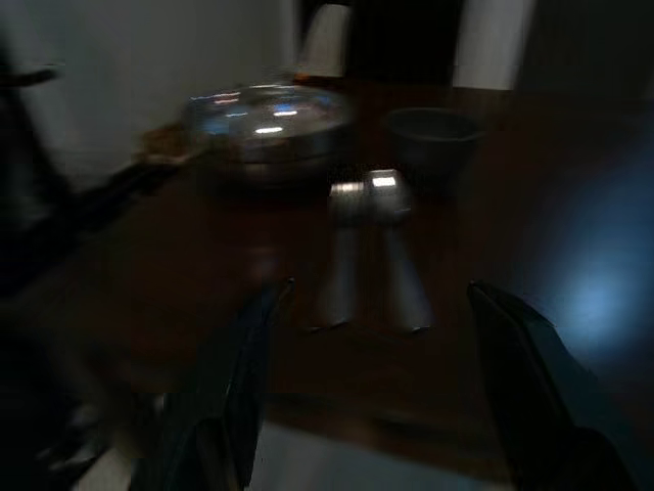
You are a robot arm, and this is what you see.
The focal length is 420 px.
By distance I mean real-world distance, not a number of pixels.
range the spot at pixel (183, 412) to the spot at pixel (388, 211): 27.6 cm
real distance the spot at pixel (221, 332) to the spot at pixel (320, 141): 31.2 cm
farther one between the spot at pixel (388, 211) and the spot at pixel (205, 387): The spot at pixel (388, 211)
